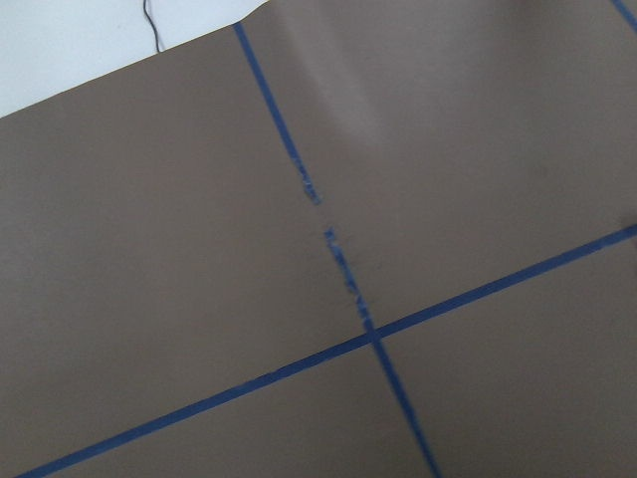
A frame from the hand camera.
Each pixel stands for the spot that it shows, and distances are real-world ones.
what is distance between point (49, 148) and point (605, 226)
Approximately 60.6 centimetres.
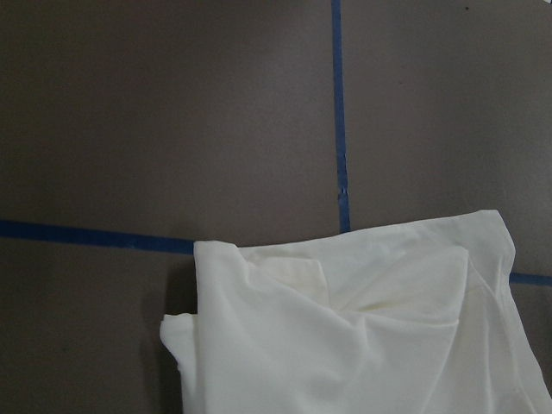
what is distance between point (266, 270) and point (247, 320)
Approximately 3.9 centimetres.
